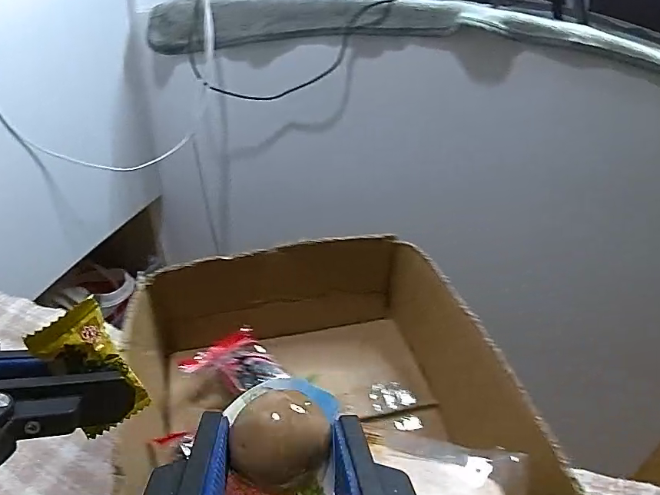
Question: Width of the round brown snack please.
Answer: 24mm

Question: Identify the one closer to the camera: the low cardboard box @ column 363, row 317 or the round brown snack.
Answer: the round brown snack

